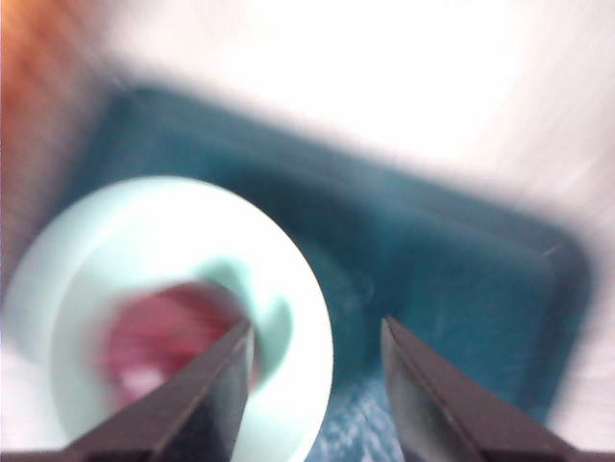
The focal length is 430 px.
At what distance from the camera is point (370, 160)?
206mm

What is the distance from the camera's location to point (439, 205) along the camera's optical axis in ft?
0.645

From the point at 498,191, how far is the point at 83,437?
17.9 centimetres

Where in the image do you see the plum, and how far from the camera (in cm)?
(159, 342), 17.6 cm

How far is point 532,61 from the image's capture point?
0.200 m

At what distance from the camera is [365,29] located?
0.215m

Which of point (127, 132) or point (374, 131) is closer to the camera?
point (374, 131)

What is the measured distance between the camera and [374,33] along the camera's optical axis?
0.214 meters

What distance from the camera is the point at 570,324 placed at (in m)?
0.180

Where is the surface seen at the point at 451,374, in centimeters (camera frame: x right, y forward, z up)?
(2.8, 8.9, -3.0)

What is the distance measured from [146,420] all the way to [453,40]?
0.203 m

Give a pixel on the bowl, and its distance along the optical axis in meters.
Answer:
(297, 319), 0.184 meters

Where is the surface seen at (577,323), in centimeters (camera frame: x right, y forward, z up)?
(10.8, 18.0, -3.9)

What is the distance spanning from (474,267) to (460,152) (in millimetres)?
53

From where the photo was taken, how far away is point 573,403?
0.594ft

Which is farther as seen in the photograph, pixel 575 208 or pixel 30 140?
pixel 30 140

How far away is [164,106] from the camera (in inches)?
8.97

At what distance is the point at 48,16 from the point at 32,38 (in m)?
0.016

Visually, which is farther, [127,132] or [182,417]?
[127,132]
